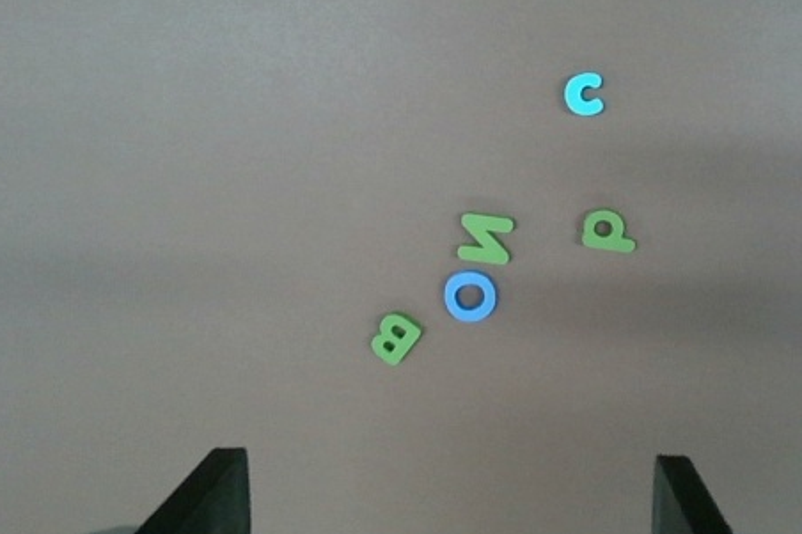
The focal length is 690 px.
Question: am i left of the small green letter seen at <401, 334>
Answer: Nope.

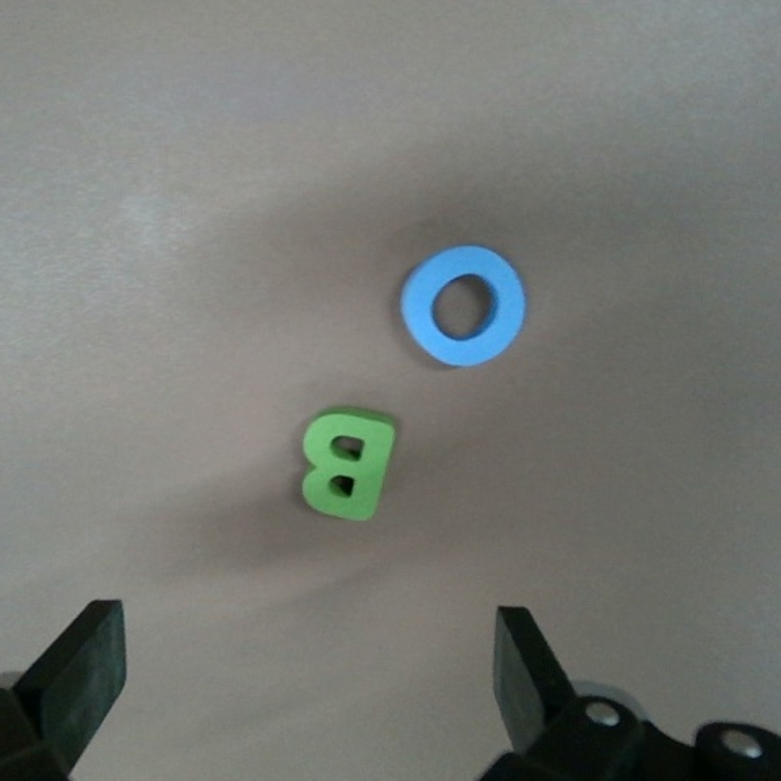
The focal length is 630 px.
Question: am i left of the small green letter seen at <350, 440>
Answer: Yep.

